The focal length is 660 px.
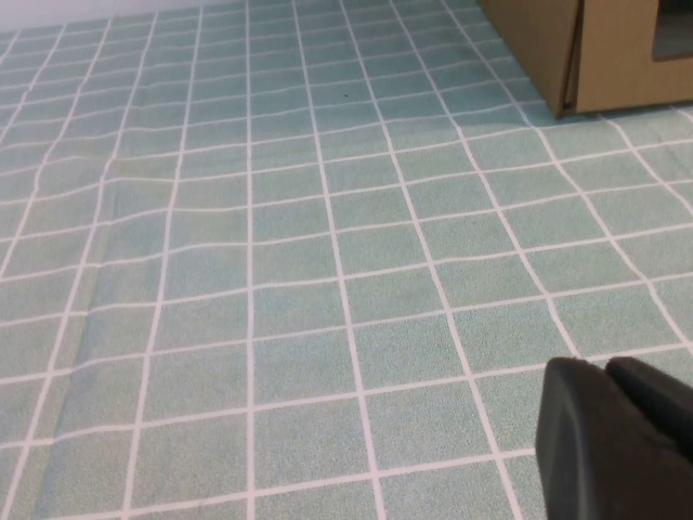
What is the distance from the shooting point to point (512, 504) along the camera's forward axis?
0.246 meters

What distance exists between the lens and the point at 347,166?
17.29 inches

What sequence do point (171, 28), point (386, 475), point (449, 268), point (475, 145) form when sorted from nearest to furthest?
point (386, 475)
point (449, 268)
point (475, 145)
point (171, 28)

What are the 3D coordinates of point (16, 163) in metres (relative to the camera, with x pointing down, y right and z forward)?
(-0.076, -0.238, 0.487)

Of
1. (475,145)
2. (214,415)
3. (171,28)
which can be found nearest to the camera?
(214,415)

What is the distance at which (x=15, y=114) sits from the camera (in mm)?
552

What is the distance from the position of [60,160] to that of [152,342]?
221 millimetres

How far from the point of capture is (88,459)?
0.919 feet

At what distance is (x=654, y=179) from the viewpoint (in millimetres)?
392

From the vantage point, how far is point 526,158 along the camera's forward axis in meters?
0.423

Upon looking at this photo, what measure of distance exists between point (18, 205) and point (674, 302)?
0.397m

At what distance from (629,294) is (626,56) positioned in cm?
18.7

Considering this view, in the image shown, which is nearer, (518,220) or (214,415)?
(214,415)

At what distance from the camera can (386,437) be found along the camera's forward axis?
27.3 centimetres

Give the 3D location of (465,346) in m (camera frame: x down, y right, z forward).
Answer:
(0.037, 0.057, 0.307)

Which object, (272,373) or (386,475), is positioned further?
(272,373)

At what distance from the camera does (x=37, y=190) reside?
0.455 metres

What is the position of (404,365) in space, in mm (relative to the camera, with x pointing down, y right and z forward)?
(45, 29, 301)

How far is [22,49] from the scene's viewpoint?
2.200 ft

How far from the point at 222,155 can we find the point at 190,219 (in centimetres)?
7.6

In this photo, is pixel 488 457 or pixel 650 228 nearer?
pixel 488 457

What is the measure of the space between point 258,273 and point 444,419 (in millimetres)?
138

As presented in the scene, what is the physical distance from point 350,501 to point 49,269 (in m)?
0.234
